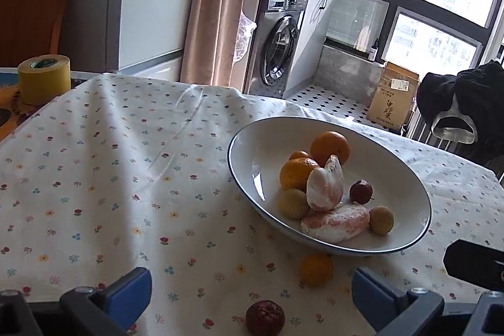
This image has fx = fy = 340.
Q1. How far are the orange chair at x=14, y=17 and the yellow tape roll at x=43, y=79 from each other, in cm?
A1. ~70.1 centimetres

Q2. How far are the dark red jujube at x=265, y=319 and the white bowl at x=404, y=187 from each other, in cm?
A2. ~22.6 centimetres

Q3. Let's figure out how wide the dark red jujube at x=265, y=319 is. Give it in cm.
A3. Something like 2.7 centimetres.

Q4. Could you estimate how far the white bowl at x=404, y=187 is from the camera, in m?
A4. That's 0.345 metres.

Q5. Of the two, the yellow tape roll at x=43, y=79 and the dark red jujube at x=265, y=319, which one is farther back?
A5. The yellow tape roll, by depth.

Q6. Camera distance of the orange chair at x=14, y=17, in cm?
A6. The depth is 75.5 centimetres.

